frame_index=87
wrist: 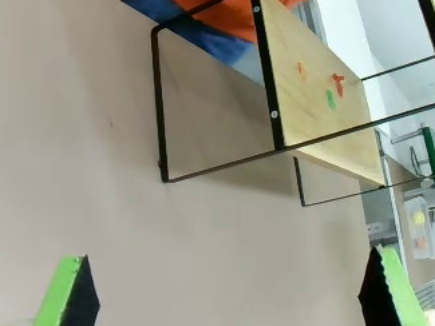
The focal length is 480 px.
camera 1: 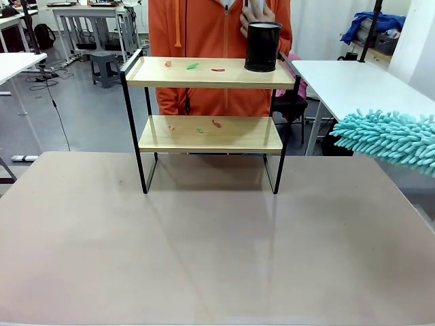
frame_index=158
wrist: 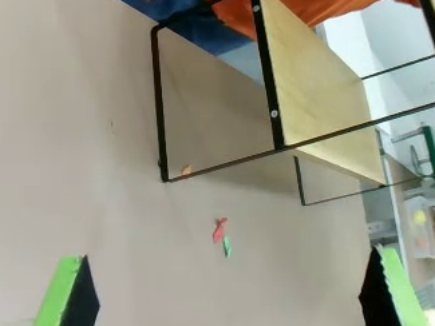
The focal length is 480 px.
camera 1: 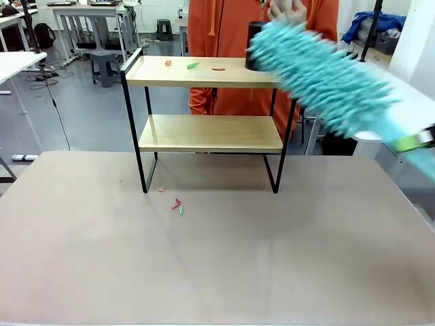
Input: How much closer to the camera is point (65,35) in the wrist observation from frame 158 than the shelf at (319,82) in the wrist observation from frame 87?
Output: 13.4 cm.
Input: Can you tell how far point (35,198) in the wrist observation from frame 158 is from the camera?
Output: 40.7 cm.
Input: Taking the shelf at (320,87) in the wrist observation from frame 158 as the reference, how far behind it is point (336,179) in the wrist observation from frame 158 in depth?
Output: 48.7 cm.
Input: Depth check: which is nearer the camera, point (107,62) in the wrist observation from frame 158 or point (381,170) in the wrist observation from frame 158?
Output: Point (107,62) in the wrist observation from frame 158.
